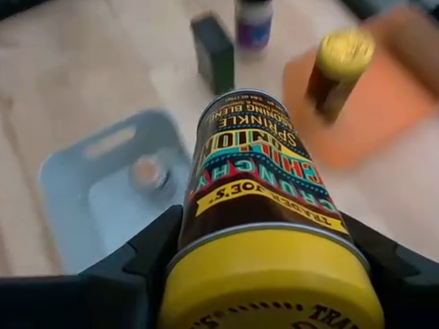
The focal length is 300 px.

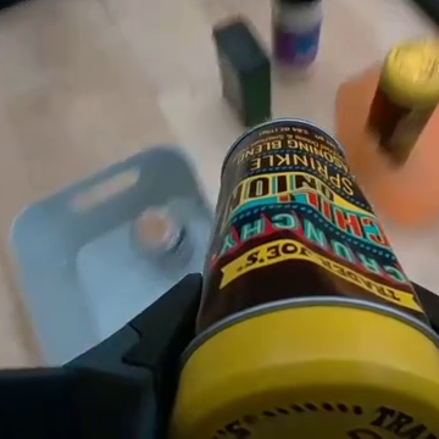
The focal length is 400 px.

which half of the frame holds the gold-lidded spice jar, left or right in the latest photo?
right
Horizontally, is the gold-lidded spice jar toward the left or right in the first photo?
right
